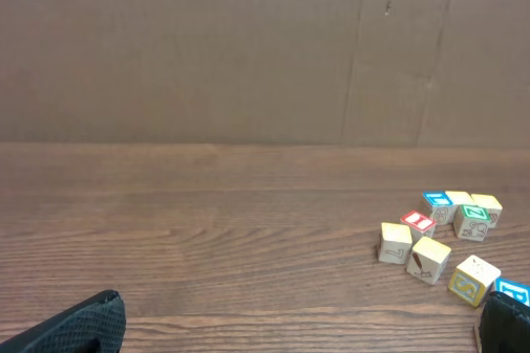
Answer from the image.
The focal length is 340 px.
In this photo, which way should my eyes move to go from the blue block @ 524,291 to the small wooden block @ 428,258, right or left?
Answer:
left
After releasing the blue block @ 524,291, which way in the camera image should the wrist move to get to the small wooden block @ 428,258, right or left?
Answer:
left
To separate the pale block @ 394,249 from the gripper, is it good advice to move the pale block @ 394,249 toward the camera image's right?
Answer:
yes
